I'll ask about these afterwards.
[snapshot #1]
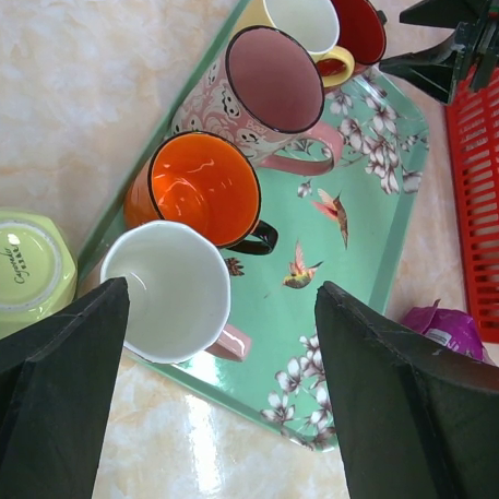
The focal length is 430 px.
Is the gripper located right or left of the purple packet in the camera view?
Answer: left
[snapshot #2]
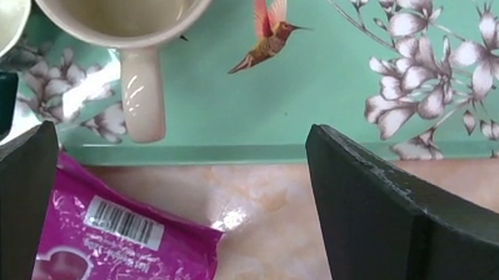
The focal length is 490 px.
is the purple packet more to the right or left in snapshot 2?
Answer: left
